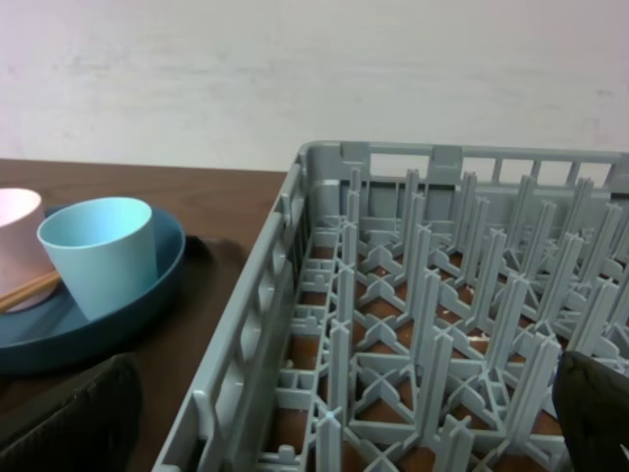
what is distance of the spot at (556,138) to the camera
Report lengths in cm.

53.4 cm

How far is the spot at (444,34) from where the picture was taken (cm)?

49.9 cm

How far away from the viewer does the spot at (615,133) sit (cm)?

51.9 cm

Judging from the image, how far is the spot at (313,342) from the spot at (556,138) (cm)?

43.2 cm

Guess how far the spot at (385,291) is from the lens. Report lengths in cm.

36.7 cm

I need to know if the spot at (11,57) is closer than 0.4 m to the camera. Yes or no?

no

